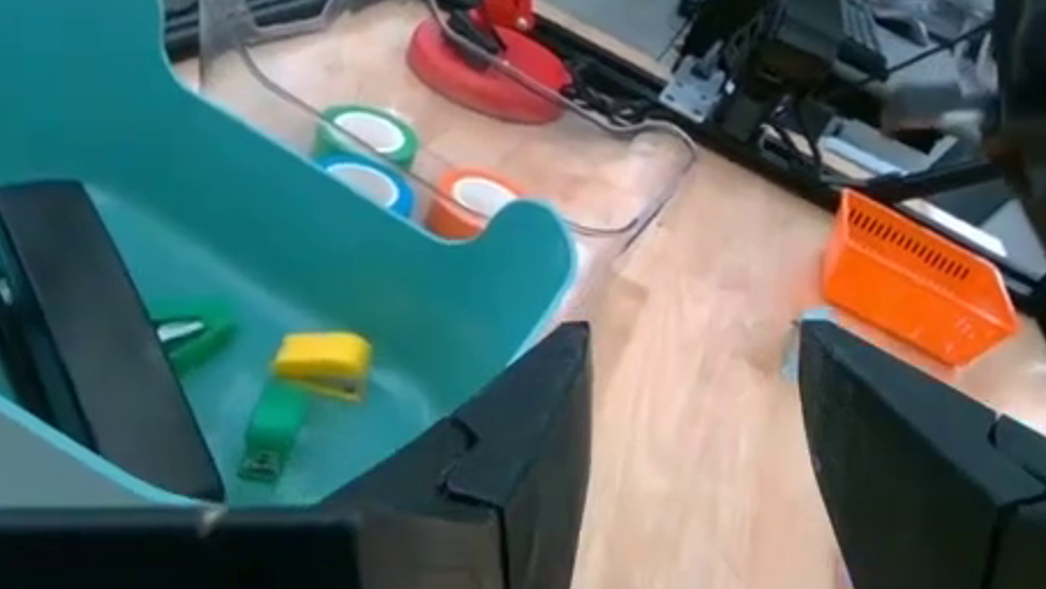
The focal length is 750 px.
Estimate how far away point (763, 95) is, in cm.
73.8
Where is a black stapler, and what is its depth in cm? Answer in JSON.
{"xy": [86, 336], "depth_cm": 26.4}
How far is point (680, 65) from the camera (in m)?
0.870
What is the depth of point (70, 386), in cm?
25.0
